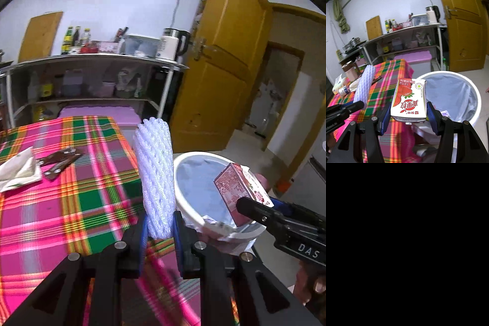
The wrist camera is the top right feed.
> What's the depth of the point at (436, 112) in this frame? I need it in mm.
Roughly 86 mm.
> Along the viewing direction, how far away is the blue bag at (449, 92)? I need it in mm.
293 mm.
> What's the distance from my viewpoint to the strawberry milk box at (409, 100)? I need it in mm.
Approximately 111 mm.
